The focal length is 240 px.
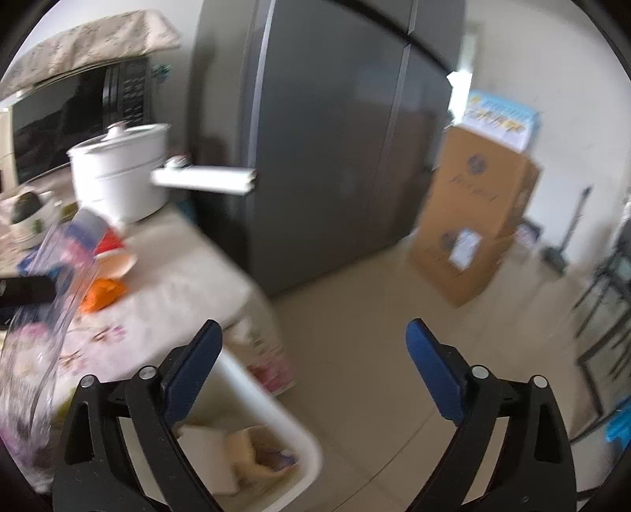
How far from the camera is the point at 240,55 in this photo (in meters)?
0.342

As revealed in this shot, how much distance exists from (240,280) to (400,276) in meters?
0.724

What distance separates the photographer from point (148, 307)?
0.803ft

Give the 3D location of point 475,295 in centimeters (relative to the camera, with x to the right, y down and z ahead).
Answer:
(67.1, 16.3, 84.9)

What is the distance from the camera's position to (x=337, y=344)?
0.610 metres

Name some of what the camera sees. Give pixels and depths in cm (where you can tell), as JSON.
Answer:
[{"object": "white trash bin", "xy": [284, 425], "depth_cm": 21.6}, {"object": "brown carton", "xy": [252, 453]}, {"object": "dark fridge", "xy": [335, 138], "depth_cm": 49.6}]

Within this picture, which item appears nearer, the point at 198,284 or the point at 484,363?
the point at 198,284

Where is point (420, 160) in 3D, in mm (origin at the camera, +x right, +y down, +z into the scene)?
(394, -364, 800)

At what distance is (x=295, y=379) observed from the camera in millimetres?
512

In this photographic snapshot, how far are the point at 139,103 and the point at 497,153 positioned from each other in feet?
3.372

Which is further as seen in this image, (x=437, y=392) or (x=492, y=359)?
(x=492, y=359)

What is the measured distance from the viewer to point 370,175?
25.84 inches

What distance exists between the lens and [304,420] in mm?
433

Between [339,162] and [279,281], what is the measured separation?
34.1cm

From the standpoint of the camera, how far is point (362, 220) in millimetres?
749

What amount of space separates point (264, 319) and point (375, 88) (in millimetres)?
565

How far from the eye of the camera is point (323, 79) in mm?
386

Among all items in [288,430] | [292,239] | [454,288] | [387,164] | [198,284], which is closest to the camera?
[288,430]
